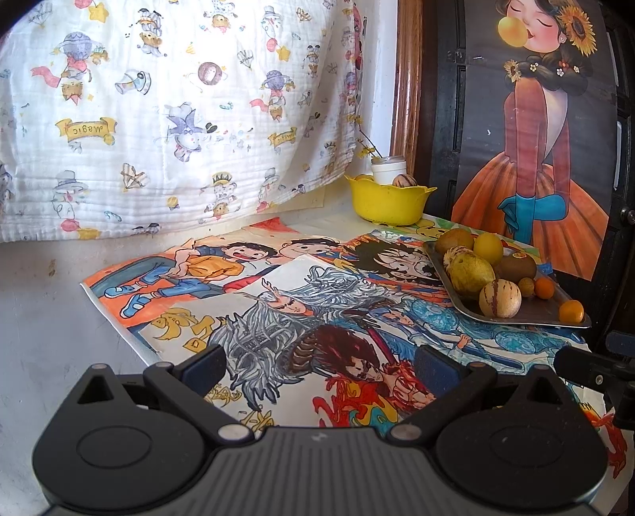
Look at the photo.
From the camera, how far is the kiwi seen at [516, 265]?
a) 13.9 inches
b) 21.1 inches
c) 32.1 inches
a
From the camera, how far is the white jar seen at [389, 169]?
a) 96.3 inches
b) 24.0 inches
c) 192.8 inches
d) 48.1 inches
b
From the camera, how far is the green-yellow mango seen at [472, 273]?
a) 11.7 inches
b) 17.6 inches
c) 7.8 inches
a
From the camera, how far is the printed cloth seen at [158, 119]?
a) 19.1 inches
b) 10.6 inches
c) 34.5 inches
b
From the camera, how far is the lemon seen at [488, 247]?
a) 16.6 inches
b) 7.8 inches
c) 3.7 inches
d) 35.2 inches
a
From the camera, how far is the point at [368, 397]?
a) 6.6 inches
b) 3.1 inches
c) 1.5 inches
a
